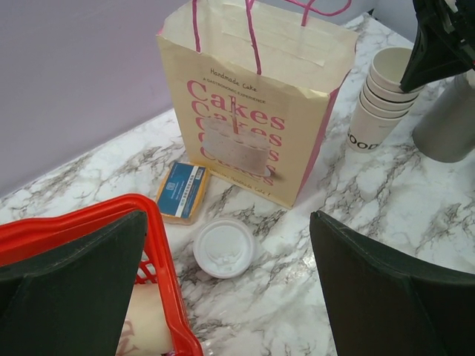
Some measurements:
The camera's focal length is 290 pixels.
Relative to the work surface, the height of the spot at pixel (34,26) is 10 in.
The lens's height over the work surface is 19 in.
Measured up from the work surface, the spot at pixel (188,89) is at 8 in.
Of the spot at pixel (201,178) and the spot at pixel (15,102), the spot at pixel (15,102) is higher.
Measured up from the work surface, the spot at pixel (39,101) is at 6 in.
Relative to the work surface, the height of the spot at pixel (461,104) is 5 in.
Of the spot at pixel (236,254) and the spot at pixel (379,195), the spot at pixel (236,254) is higher.
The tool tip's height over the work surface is 13 in.
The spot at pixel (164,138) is 0 in above the work surface.
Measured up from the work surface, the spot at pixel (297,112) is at 9 in.
